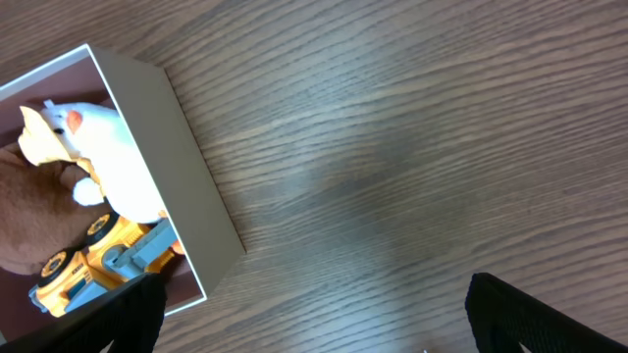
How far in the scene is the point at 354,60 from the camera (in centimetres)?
27.7

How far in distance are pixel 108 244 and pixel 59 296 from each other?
0.048m

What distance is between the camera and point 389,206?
29.2cm

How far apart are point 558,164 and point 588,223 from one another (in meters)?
0.060

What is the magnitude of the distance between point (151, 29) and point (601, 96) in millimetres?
396

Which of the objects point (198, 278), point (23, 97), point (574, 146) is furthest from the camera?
point (574, 146)

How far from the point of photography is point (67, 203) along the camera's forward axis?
26.7cm

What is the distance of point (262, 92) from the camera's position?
28.9 centimetres

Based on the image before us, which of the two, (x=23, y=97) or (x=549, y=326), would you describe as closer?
(x=549, y=326)

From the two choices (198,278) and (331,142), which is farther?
(331,142)

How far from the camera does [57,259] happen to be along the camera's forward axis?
257mm

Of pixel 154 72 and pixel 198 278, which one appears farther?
pixel 154 72

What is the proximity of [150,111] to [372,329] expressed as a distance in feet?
0.922

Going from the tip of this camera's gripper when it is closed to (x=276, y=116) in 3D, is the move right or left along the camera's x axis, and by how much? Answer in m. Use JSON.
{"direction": "left", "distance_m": 0.032}

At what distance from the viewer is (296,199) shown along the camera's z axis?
300 millimetres

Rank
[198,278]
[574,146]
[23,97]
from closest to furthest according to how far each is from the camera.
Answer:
[198,278]
[23,97]
[574,146]

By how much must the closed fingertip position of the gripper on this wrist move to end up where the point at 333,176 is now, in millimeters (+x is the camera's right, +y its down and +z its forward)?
(20, -34, 199)

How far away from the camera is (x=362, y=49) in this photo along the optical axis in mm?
276

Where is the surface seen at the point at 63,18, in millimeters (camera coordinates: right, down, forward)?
(-235, -149, 299)

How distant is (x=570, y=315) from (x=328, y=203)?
24.5 centimetres

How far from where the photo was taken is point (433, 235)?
0.292m

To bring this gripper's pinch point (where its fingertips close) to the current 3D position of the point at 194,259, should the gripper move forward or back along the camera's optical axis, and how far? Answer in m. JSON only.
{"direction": "forward", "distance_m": 0.125}

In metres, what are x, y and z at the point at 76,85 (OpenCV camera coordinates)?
(-0.186, -0.071, 0.249)

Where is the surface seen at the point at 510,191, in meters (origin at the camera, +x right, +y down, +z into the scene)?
(0.177, 0.015, 0.280)

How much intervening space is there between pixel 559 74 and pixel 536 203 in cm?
11.1

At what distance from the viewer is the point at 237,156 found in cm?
30.0

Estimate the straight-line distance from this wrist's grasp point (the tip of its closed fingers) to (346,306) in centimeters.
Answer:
23.8
